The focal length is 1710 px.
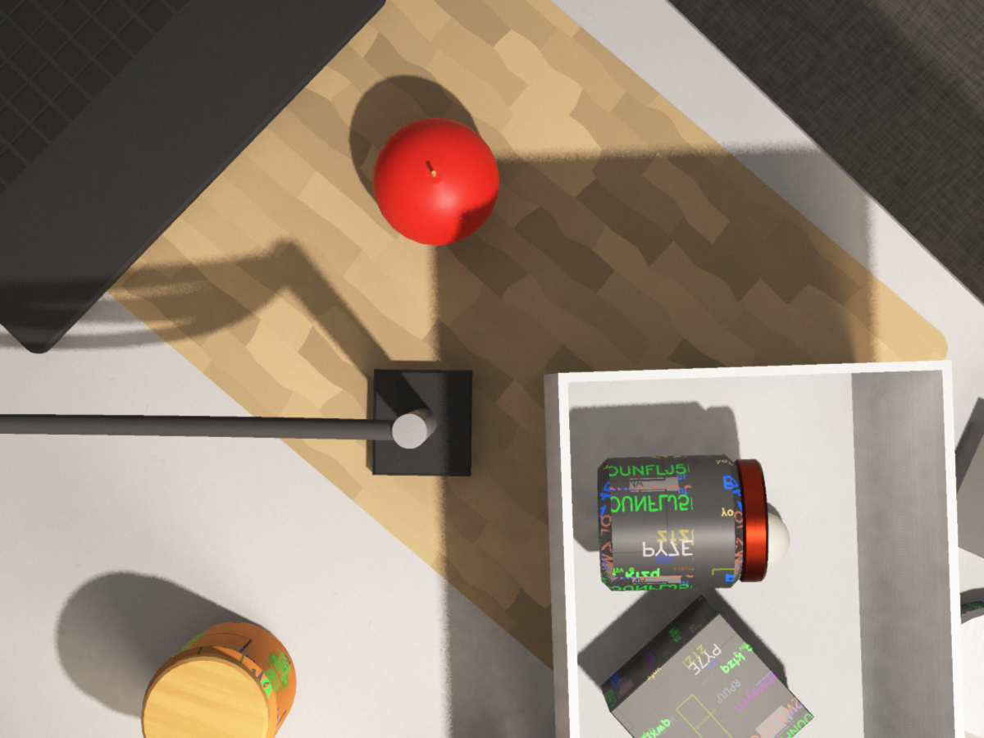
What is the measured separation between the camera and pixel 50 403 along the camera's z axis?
108.5cm

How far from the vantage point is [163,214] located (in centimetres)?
107.4

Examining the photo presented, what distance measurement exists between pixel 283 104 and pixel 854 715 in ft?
1.74

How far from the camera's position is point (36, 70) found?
1.07 meters

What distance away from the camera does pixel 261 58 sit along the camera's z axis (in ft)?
3.53

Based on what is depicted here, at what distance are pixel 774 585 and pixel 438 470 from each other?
0.23 metres

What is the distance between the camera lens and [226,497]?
108.5cm

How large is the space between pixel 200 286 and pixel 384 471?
0.17 m

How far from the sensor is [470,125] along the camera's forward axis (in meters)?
1.09

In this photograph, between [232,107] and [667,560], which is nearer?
[667,560]

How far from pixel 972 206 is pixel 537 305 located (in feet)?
2.65

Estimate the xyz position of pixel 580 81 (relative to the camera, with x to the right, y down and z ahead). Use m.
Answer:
(0.057, -0.183, 1.087)

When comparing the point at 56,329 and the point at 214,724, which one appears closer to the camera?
the point at 214,724

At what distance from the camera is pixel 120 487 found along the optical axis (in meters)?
1.08

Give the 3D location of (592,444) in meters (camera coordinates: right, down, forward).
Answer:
(0.064, 0.048, 1.083)

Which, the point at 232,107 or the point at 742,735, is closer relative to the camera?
the point at 742,735

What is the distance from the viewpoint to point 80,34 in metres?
1.07
